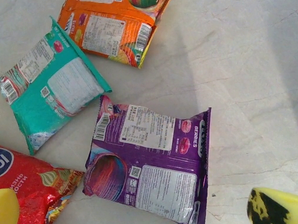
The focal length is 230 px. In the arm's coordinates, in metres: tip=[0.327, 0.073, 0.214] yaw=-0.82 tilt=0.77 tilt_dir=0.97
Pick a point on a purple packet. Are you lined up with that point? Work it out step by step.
Purple packet: pixel (149, 159)
Going straight down, the gripper lands at: (164, 188)
Offset right in the picture ≈ -0.015 m
Offset up in the picture ≈ 0.031 m
Picture right, in the arm's axes = (cos(yaw), sin(yaw)) = (cos(-0.82), sin(-0.82)) = (0.682, -0.731)
Picture up, in the arm's axes = (-sin(yaw), cos(yaw)) = (0.731, 0.682)
Move = offset right × picture right + offset up × picture up = -0.015 × (0.682, -0.731) + 0.031 × (0.731, 0.682) = (0.012, 0.032) m
New position = tip + move = (0.327, 0.073) + (0.012, 0.032) = (0.339, 0.105) m
Distance to move = √(0.012² + 0.032²) = 0.034 m
Lined up (within 0.02 m)? 0.034 ≥ 0.02, so no
